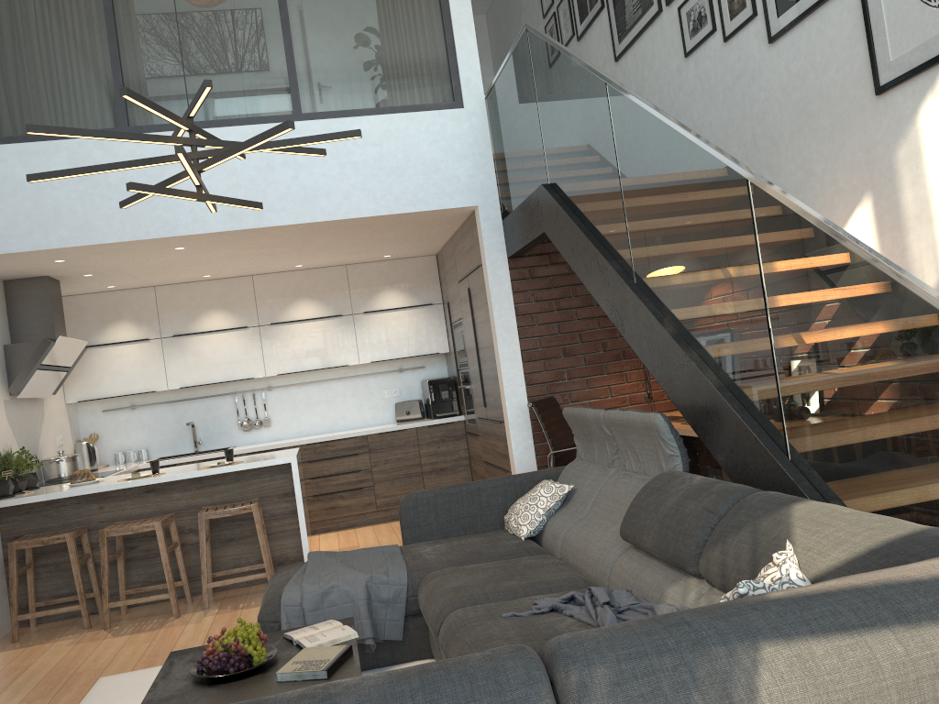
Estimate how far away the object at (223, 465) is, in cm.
551.0
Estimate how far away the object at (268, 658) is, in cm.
282.4
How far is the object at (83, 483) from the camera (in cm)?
554.0
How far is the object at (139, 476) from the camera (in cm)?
540.5
